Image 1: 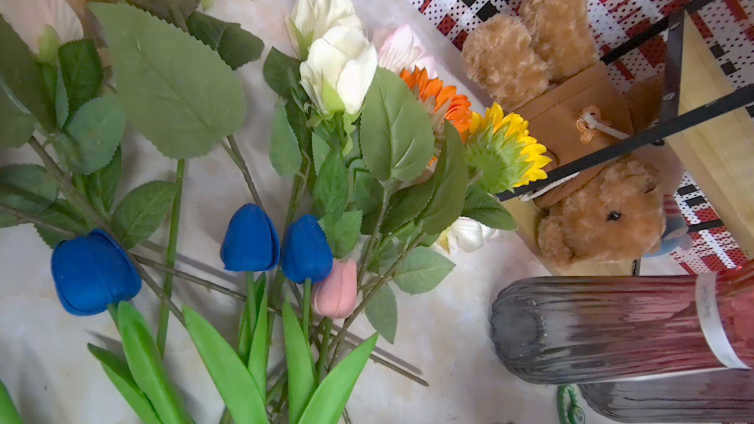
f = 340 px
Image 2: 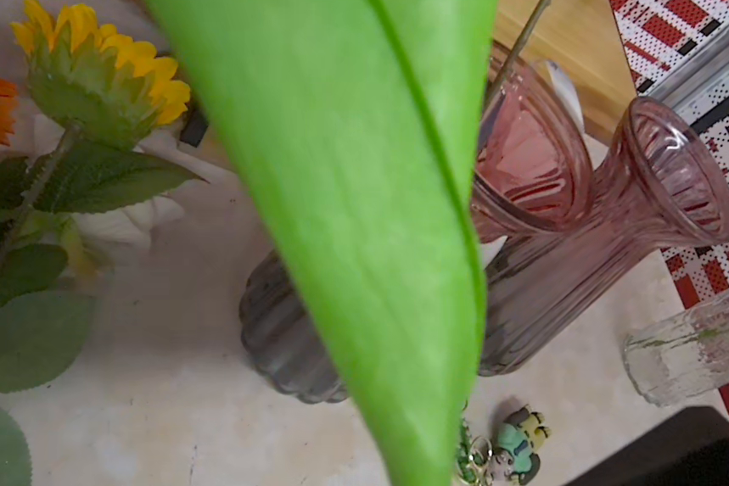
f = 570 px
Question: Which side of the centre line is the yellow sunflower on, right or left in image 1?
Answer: right

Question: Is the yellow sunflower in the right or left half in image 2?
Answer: left

